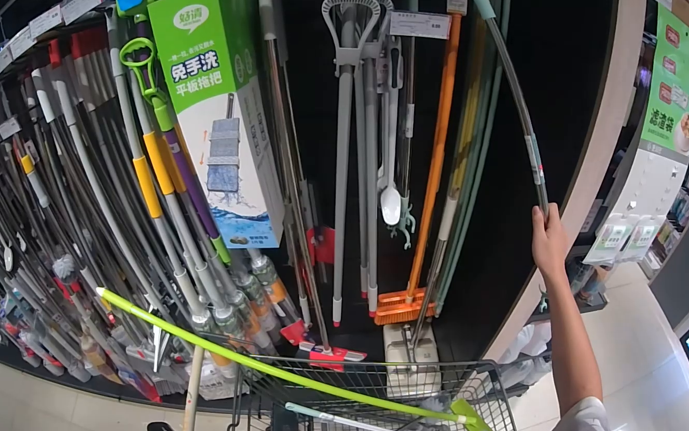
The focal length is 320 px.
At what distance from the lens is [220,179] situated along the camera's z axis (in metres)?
0.581

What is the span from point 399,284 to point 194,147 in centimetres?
99.4

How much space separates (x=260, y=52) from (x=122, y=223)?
648 millimetres

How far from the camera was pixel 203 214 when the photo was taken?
2.576 feet

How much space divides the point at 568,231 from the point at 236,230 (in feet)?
2.332

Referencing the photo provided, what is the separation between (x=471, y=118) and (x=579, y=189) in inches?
15.51

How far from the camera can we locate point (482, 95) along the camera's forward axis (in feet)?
2.401

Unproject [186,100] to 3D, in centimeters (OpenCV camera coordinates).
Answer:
(-26.7, -20.2, 47.2)

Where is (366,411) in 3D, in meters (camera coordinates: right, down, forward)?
(0.082, 0.726, 1.028)

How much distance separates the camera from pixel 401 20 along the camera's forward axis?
414mm

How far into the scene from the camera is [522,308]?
2.432ft

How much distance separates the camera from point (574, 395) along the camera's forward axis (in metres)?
0.329

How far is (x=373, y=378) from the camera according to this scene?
1535mm

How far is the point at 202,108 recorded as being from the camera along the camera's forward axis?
48.5 cm

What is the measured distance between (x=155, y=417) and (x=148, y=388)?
1.471ft

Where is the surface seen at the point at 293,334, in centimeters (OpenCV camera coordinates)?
(-20.7, 47.4, 120.9)

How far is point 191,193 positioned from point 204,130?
287 millimetres

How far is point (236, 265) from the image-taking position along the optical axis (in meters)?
1.035
